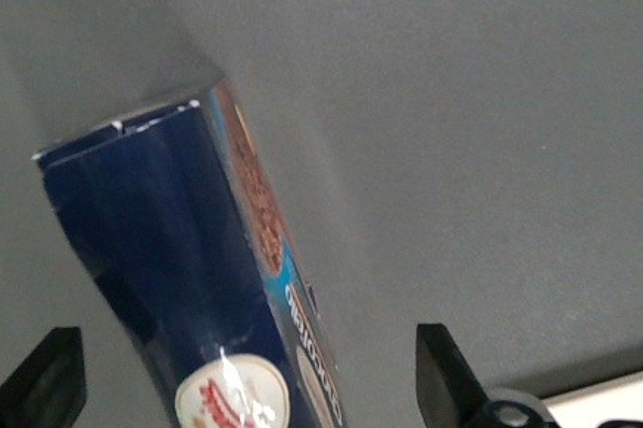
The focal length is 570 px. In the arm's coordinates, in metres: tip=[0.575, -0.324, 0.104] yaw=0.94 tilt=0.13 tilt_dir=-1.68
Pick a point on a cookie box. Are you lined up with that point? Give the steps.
Cookie box: pixel (172, 253)
Spot straight below the gripper: (244, 325)
Gap right in the image ≈ -0.009 m
Gap up in the image ≈ 0.036 m
Image right, in the arm's axes = (cos(yaw), sin(yaw)) = (cos(0.94), sin(0.94)) = (0.590, 0.808)
Image up, in the arm's axes = (-sin(yaw), cos(yaw)) = (-0.808, 0.590)
Move = gap right * image right + gap up * image up = -0.009 * (0.590, 0.808) + 0.036 * (-0.808, 0.590) = (-0.034, 0.014) m
Goal = tip + move = (0.575, -0.324) + (-0.034, 0.014) = (0.541, -0.310) m
Distance to move = sqrt((-0.034)^2 + 0.014^2) = 0.037 m
Lined up (within 0.02 m)? 0.037 >= 0.02, so no
